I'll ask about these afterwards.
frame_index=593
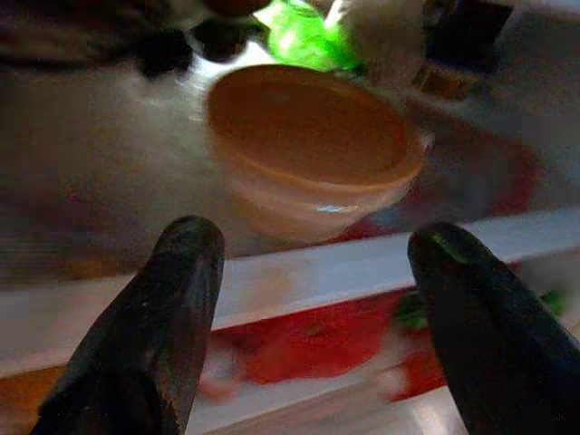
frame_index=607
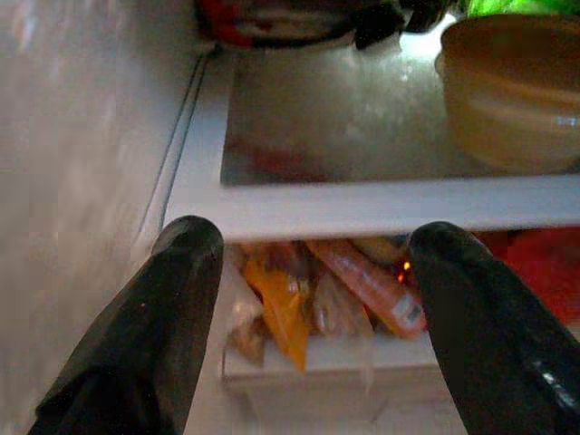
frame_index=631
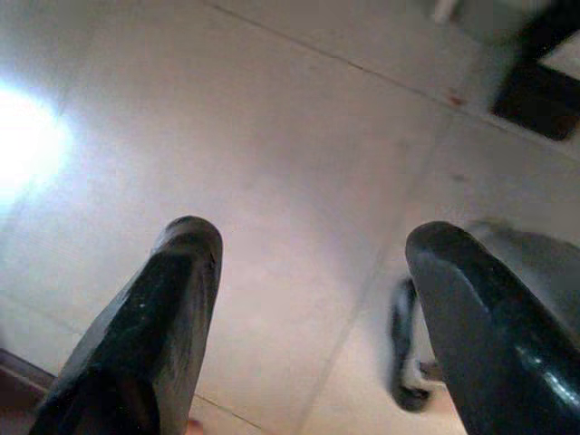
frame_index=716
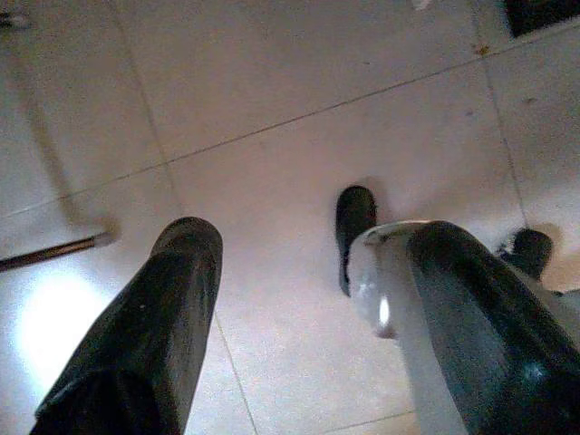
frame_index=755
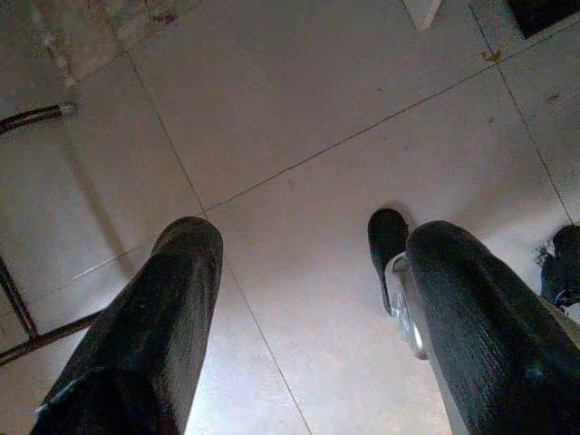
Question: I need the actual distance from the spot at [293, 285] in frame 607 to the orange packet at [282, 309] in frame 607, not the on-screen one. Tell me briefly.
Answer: Best guess: 0.024 m.

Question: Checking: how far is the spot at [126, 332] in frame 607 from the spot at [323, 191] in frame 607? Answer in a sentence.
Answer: That's roughly 0.152 m.

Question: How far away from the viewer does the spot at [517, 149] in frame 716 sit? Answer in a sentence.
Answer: It's roughly 0.616 m from the lens.

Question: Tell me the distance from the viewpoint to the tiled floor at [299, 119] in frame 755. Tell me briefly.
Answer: Approximately 0.667 m.

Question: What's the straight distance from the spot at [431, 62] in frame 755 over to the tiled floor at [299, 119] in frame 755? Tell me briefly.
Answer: About 0.244 m.

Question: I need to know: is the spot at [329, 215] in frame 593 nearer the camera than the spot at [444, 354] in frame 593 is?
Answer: No

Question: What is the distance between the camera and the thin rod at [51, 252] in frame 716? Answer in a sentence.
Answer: The thin rod at [51, 252] in frame 716 sits about 0.628 m away.

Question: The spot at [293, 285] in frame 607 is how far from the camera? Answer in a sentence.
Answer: The spot at [293, 285] in frame 607 sits about 0.340 m away.

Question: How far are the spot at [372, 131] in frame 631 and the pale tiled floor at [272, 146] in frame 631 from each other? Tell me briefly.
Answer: About 0.150 m, straight-line.

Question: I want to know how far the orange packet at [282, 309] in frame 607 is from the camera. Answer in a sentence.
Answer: Its depth is about 0.335 m.

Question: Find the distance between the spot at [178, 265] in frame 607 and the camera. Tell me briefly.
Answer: Close to 0.074 m.

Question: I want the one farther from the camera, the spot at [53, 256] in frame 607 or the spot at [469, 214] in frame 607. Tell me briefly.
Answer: Farther: the spot at [469, 214] in frame 607

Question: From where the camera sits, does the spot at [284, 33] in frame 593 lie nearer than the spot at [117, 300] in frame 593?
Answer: No

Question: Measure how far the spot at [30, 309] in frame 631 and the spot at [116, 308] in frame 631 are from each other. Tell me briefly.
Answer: 0.669 m

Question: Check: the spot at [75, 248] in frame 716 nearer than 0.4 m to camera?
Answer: No

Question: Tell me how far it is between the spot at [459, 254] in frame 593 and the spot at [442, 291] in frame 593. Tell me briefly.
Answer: Somewhere around 0.010 m.

